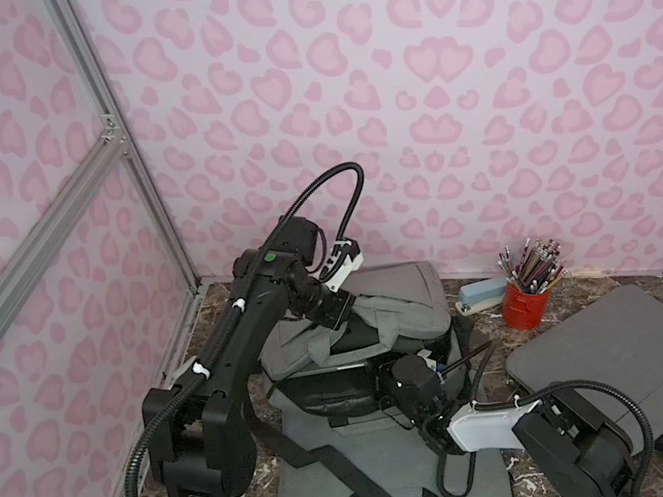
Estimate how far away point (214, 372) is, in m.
0.532
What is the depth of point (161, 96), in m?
0.929
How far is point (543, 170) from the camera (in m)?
1.057
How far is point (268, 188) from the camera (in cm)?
108.2
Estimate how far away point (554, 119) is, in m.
0.975
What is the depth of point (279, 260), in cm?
65.0
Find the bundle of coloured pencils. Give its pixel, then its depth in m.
(539, 268), 1.045 m
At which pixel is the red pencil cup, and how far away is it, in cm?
(521, 309), 107.4 cm
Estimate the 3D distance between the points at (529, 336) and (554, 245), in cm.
20.7
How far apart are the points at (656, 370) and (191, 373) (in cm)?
87.5
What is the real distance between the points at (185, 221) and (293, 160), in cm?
30.6
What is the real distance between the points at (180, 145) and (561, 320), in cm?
87.8
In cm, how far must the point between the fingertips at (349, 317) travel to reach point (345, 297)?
11.0
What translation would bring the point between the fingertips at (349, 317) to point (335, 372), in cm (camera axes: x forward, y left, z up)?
7.3, 3.6, -10.7
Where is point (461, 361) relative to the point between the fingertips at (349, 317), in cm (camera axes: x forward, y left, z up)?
3.5, -20.5, -8.2
